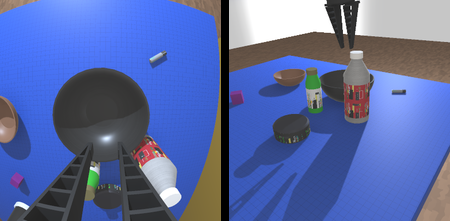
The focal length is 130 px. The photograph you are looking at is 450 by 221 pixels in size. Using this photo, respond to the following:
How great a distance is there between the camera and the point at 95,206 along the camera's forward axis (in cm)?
35.0

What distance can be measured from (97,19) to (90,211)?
55.1cm

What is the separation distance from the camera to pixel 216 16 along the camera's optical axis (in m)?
0.81

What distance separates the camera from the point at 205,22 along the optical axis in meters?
0.25

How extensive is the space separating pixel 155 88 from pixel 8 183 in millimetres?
563

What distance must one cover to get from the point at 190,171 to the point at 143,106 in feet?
0.96

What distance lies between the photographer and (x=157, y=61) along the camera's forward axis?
27.0 centimetres

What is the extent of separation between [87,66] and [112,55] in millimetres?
58

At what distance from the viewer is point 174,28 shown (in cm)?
25.4

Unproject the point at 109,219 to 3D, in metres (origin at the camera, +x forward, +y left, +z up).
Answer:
(0.369, 0.004, -0.391)

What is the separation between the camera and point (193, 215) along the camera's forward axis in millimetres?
505

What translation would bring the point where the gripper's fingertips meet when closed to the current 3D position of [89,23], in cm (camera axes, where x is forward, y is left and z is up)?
(11.3, 4.0, 23.0)

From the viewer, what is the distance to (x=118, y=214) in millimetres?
364

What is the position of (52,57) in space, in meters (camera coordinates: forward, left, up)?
(0.261, 0.128, 0.117)

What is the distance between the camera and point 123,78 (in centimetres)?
22.7

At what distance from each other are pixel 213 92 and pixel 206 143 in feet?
0.50

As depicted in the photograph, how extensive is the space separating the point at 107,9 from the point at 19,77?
0.26m

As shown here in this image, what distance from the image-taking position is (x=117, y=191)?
11.92 inches

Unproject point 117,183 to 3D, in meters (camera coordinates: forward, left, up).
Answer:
(0.330, -0.018, -0.200)
